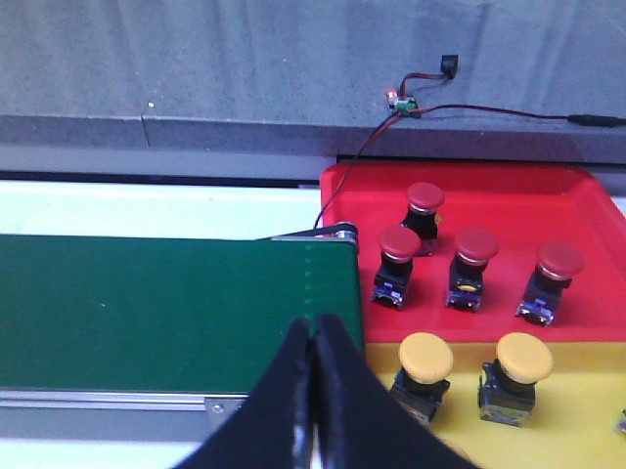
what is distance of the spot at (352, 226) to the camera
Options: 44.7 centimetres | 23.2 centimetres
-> 44.7 centimetres
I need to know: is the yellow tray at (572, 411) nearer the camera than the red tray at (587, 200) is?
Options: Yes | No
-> Yes
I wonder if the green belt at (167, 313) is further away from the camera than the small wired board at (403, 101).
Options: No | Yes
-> No
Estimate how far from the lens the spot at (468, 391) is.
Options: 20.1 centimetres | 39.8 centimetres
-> 39.8 centimetres
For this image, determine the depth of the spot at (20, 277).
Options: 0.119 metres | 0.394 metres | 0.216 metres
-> 0.394 metres
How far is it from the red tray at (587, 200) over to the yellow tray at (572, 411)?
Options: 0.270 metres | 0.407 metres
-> 0.270 metres
